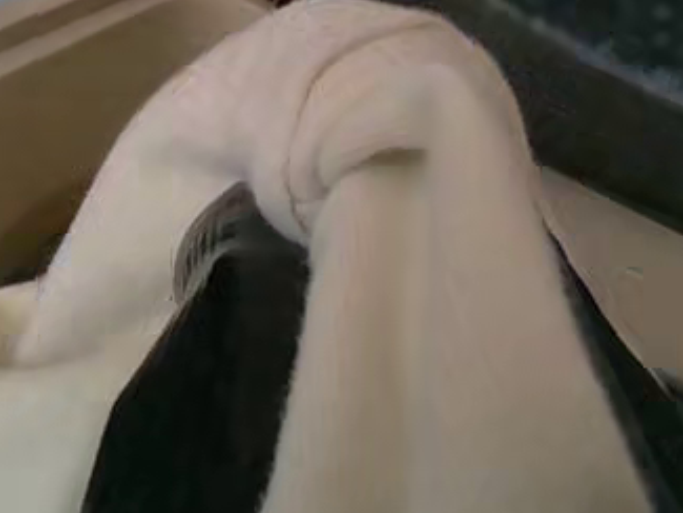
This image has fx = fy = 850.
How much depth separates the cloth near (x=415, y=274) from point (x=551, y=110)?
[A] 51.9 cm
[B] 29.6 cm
[B]
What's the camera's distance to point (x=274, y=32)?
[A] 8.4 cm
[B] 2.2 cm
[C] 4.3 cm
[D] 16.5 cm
[A]
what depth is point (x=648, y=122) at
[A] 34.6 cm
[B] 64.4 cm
[A]
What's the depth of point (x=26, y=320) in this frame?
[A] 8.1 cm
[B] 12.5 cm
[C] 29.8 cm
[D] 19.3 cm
[B]
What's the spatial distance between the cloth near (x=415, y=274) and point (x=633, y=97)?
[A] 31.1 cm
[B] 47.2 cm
[A]
